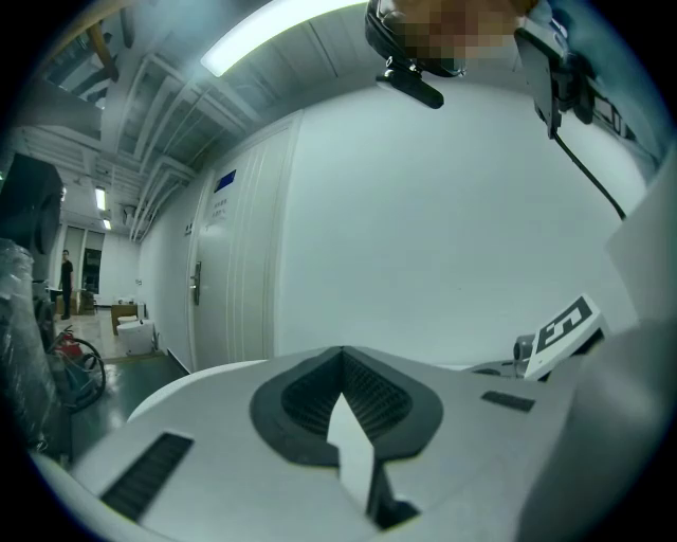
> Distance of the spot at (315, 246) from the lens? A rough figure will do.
Maybe 0.60 m.
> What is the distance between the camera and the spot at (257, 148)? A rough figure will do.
It's roughly 0.84 m from the lens.
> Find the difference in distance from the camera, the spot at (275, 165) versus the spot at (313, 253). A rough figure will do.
Approximately 0.14 m.
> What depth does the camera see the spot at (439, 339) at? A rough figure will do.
0.42 m from the camera.
